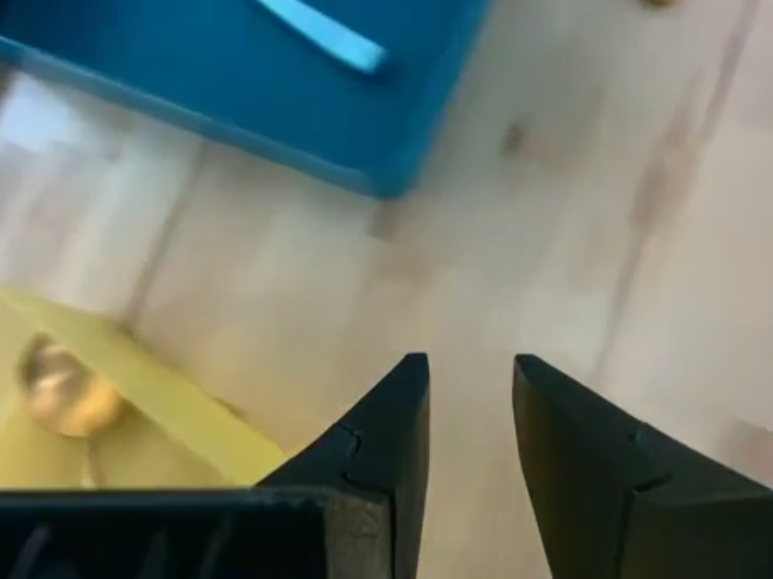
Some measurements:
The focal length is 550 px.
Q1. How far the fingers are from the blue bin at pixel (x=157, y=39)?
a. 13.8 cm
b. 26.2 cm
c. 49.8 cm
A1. b

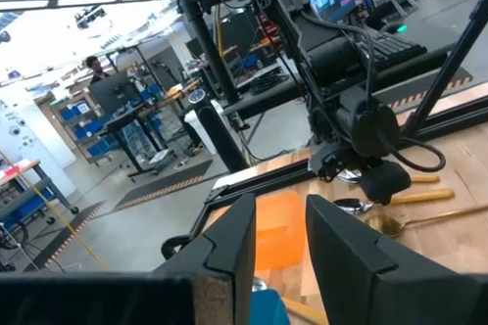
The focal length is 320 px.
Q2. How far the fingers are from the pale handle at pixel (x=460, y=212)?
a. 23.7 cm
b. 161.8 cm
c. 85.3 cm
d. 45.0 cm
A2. d

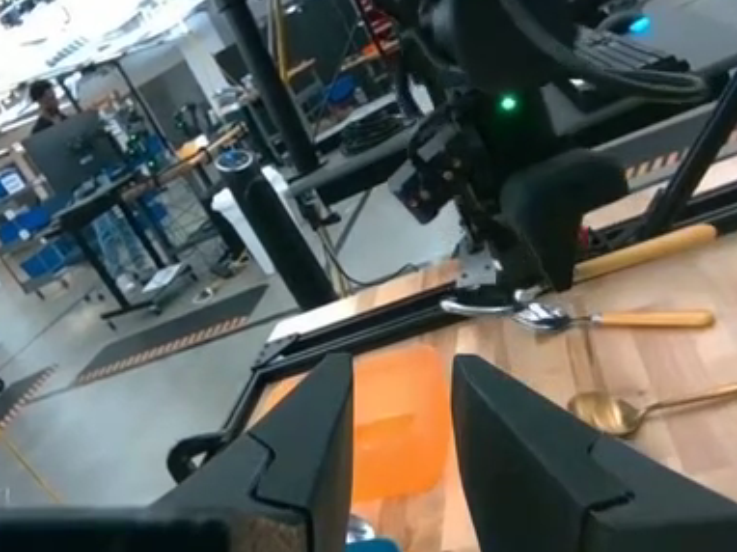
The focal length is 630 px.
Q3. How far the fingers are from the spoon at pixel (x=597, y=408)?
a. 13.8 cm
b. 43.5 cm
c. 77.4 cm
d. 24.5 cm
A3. b

